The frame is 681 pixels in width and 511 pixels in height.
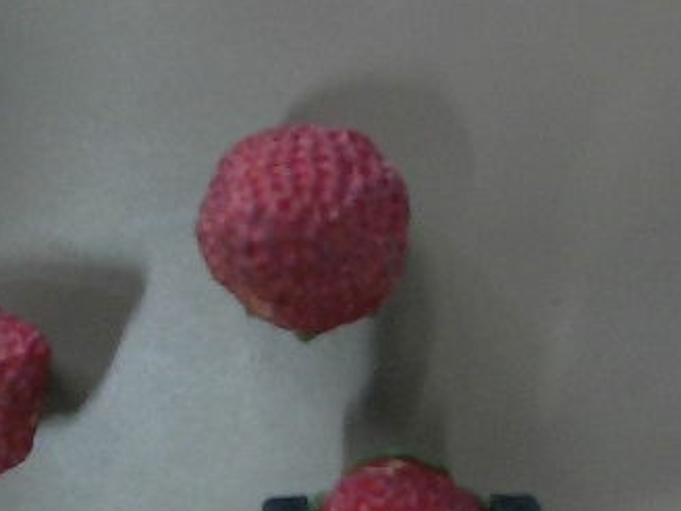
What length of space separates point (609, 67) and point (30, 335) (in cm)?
10.0

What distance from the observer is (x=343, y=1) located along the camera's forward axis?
0.508 feet

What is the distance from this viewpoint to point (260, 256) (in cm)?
13.3

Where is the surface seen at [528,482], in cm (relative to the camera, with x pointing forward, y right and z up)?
(16.5, 3.2, -3.8)

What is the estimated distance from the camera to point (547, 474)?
16.5cm

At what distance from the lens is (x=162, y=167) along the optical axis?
0.16 meters

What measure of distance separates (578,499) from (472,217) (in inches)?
2.01

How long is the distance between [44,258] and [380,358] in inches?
2.42

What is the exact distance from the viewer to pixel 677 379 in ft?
0.52

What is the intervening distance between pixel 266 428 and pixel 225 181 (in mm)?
52

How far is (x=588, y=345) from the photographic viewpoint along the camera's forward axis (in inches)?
6.29

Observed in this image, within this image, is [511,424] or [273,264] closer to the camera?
[273,264]

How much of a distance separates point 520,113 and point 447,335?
0.127 ft

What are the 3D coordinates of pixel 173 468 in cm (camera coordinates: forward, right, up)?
(17.3, -3.0, -3.8)

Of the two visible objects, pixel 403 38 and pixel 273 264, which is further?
pixel 403 38

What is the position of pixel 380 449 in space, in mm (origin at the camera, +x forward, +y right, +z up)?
(168, 7, -33)

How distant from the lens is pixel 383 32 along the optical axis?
15.5cm

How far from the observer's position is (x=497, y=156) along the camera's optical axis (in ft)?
0.51

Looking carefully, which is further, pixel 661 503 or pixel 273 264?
pixel 661 503

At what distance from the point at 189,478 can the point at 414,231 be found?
60 millimetres

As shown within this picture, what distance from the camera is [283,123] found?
160 millimetres
